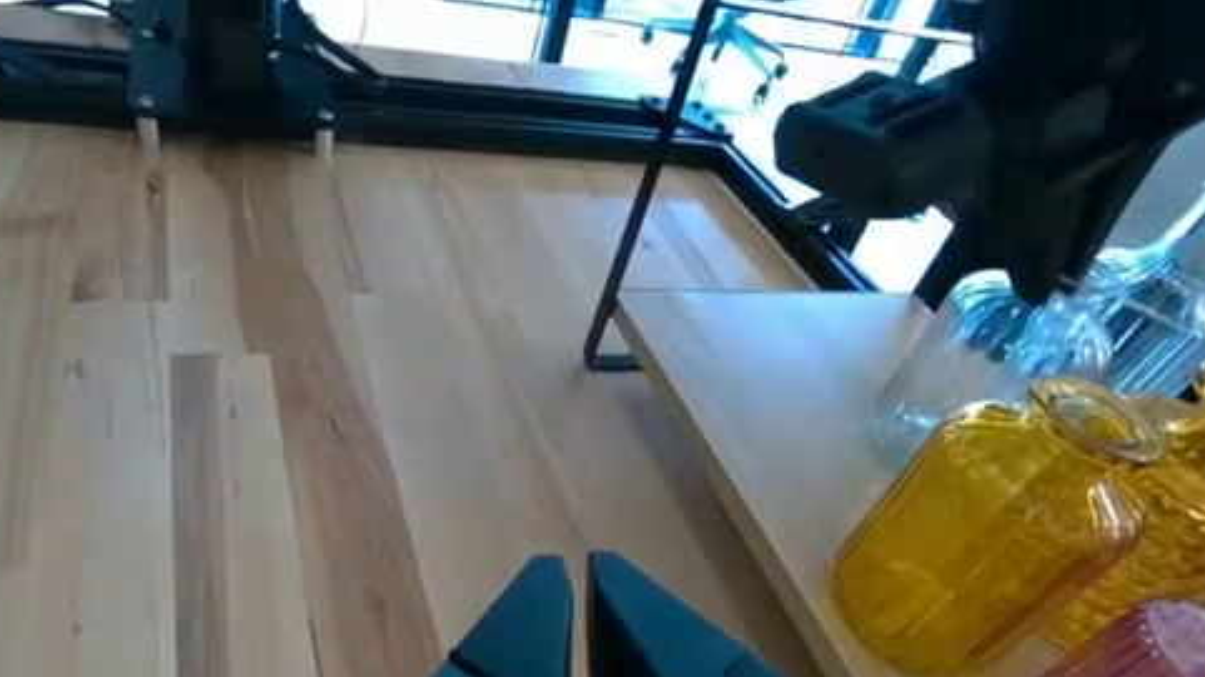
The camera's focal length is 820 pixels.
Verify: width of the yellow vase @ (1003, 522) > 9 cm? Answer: No
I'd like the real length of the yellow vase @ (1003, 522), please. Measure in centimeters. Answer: About 10.4 cm
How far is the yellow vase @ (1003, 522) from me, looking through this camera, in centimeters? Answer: About 23.1 cm
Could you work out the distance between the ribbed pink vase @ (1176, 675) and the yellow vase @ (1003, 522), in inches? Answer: About 2.1 in
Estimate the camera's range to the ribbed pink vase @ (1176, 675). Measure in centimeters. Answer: About 20.4 cm
